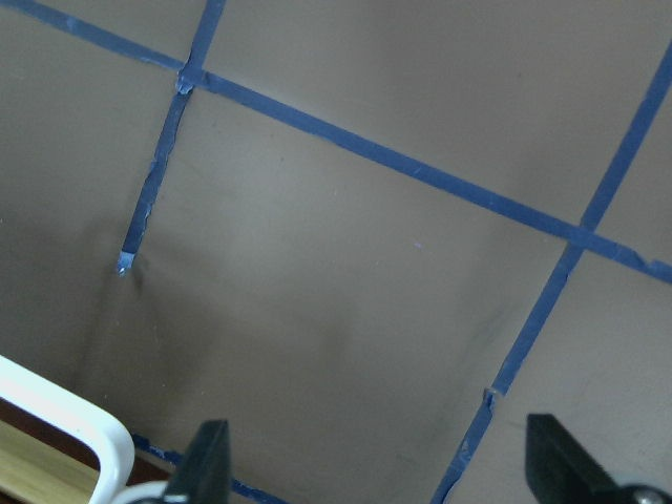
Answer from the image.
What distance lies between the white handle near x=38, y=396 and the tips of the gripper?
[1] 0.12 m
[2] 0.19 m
1

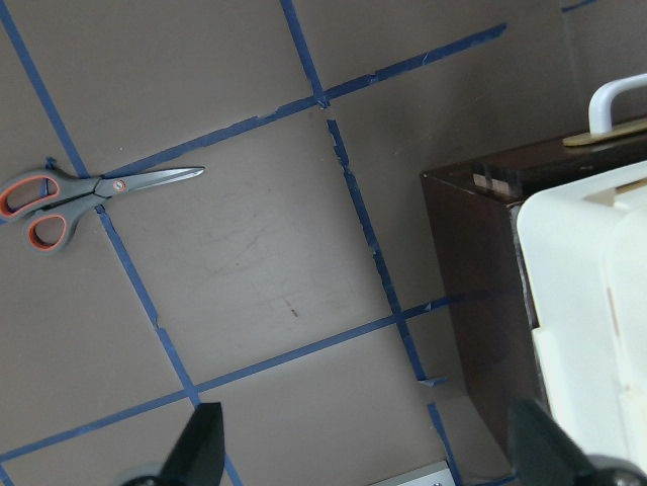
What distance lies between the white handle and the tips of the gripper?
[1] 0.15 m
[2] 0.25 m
2

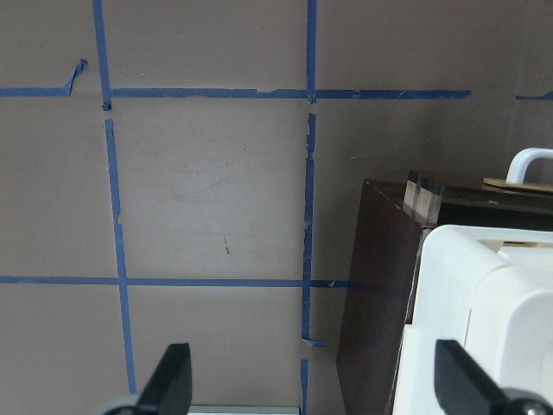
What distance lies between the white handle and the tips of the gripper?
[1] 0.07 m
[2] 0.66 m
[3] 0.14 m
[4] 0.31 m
4

